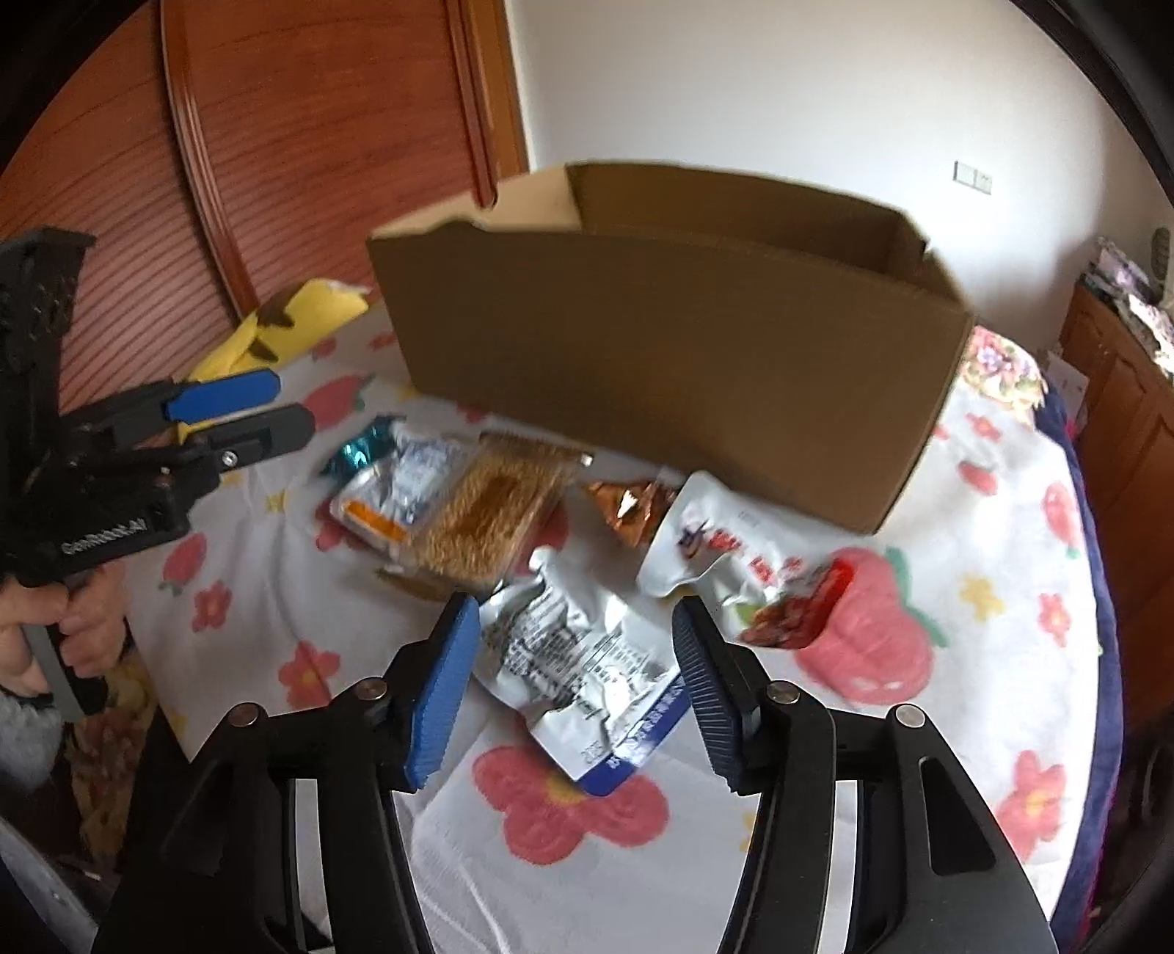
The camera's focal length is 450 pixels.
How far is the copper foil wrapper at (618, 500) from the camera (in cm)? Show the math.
True size: about 3.5 cm
Endpoints: (588, 483), (660, 523)
Size in pixels = sqrt((660 - 588)^2 + (523 - 483)^2) = 82 px
Distance = focal length * true size / size in pixels = 450 * 3.5 / 82 = 19.2 cm
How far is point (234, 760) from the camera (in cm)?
5.0
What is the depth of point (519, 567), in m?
0.183
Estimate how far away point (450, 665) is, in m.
0.091
